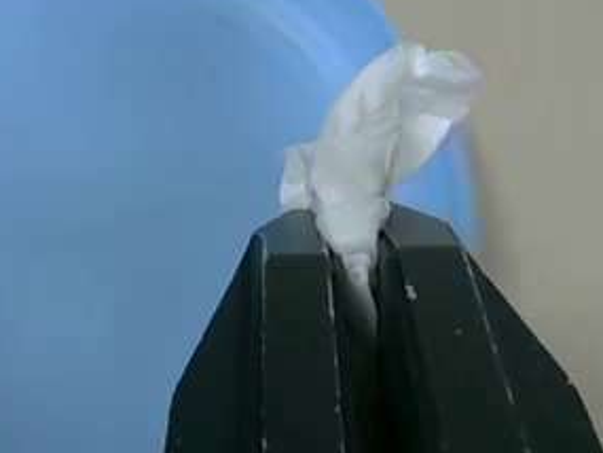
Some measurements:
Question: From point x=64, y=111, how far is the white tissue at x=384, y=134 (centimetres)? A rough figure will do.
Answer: Approximately 15 centimetres.

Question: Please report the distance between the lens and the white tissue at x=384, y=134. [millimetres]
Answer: Around 91 millimetres.

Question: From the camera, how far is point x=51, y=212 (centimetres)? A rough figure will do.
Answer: That's 21 centimetres.

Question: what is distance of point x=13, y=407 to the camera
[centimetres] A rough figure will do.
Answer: About 18 centimetres.

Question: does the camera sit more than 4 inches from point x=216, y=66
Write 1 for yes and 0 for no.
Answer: 1

